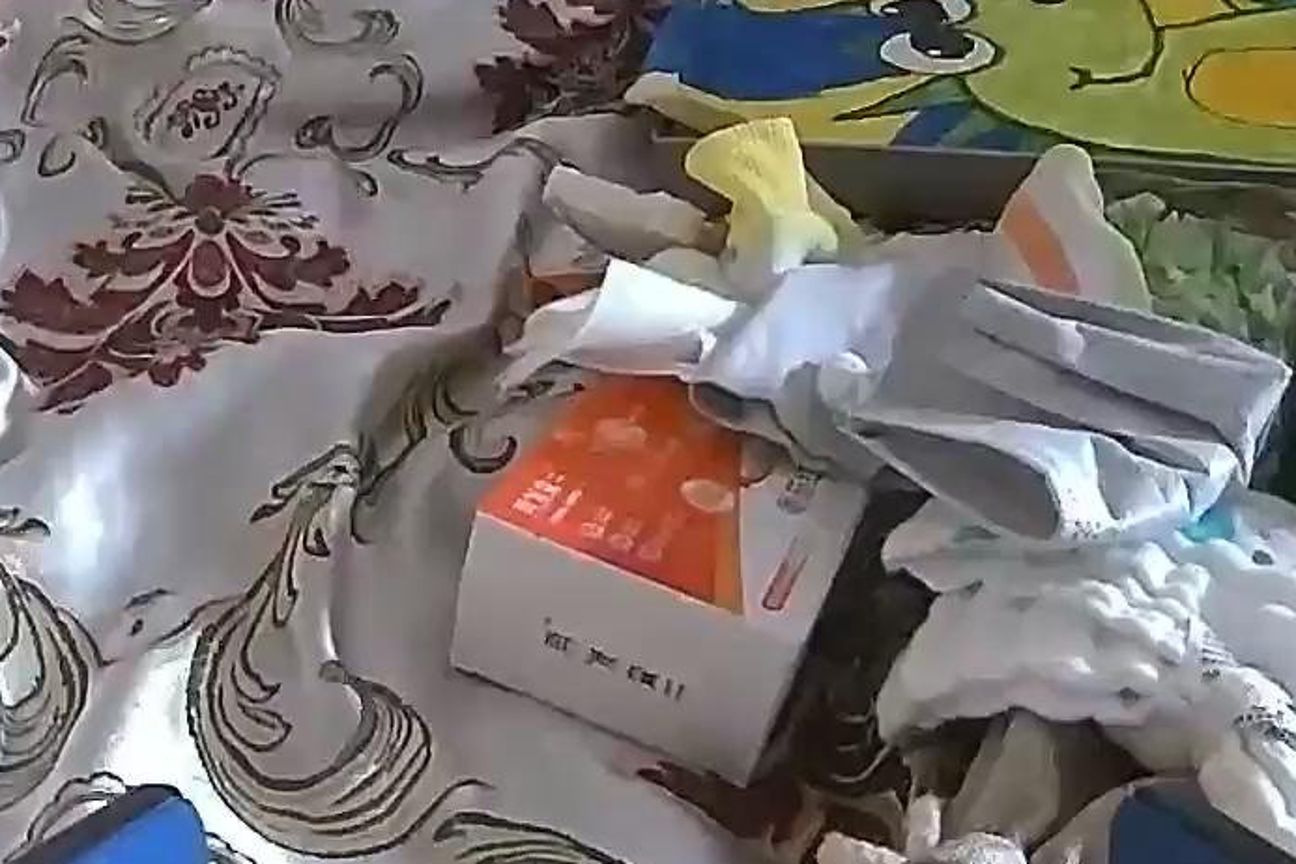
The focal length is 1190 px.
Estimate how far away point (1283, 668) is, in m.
0.220
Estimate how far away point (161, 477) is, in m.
0.301
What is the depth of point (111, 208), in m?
0.435
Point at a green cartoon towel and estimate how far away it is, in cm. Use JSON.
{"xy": [1111, 53], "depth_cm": 56.9}
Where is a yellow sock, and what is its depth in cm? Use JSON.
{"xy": [765, 193], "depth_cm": 34.8}
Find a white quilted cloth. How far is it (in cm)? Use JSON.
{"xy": [1186, 633], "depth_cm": 23.0}
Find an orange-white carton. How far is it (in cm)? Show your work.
Location: (644, 558)
Endpoints: (489, 492), (810, 635)
Apparent size = √((810 - 489)² + (635 - 492)²) = 351 px
Actual size ≈ 8.0 cm
Depth = focal length · actual size / apparent size = 1190 · 8.0 / 351 = 27.1 cm
